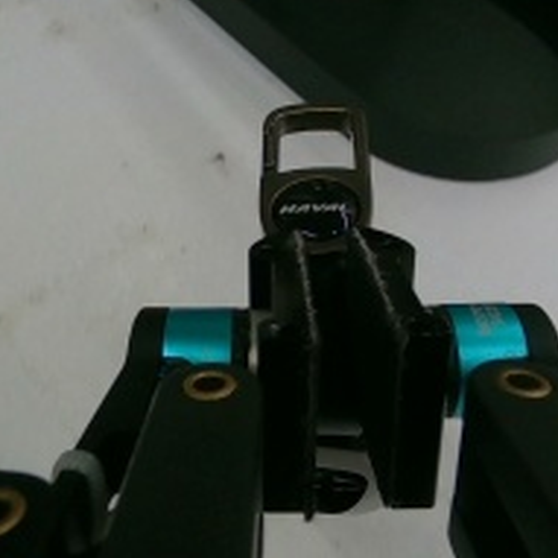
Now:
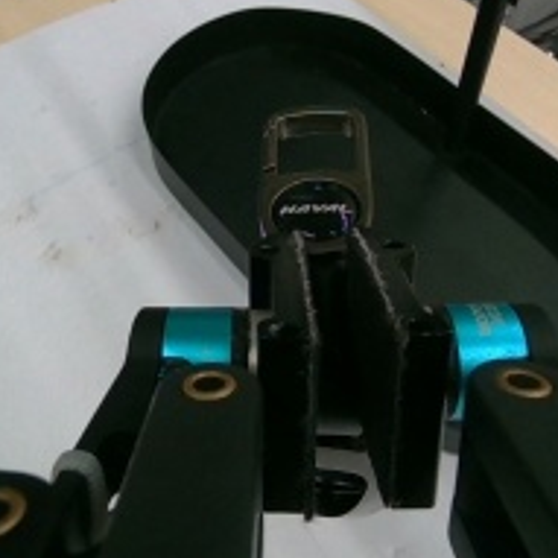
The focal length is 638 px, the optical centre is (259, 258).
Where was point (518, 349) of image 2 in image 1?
on the gripper
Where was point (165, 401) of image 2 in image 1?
on the gripper
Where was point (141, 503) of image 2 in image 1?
on the gripper
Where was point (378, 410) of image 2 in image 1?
on the gripper
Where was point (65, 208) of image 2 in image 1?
out of view
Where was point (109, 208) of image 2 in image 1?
out of view
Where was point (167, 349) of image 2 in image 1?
on the gripper
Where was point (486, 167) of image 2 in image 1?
out of view
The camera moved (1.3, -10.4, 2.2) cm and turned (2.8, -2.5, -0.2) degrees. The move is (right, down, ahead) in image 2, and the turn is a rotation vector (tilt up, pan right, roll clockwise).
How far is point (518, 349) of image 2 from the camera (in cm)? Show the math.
Match in image 1: it moves with the camera, so can't triangulate
Depth ~ 8.1 cm
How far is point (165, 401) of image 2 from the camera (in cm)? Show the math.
Match in image 1: it moves with the camera, so can't triangulate
Depth ~ 6.7 cm
